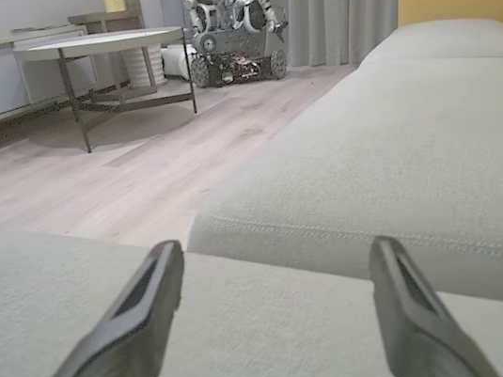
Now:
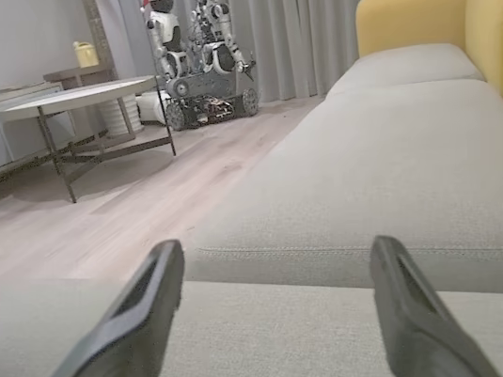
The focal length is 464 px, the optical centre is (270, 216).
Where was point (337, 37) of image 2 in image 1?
[377, 4]
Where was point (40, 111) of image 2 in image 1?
[61, 54]
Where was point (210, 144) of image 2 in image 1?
[232, 104]
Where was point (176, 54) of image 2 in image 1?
[206, 7]
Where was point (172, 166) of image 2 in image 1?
[192, 124]
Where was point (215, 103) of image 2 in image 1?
[242, 63]
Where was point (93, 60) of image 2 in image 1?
[120, 5]
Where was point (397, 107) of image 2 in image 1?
[439, 82]
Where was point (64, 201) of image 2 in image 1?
[79, 150]
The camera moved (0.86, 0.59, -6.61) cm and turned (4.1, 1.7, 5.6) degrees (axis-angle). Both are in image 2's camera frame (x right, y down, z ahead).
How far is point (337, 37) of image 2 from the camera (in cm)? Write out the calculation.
Match in image 1: (377, 4)
Lens distortion: small
Without the rotation = (377, 4) rotated by (-4.1, -1.7, -5.6) degrees = (341, 36)
Disparity in x = 341 - 337 = 4 px, too small to triangulate
Depth by eye: about 353.0 cm
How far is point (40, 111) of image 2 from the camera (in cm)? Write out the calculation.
Match in image 1: (61, 54)
Lens distortion: small
Without the rotation = (61, 54) rotated by (-4.1, -1.7, -5.6) degrees = (36, 110)
Disparity in x = 36 - 40 = -4 px, too small to triangulate
Depth by eye: about 201.1 cm
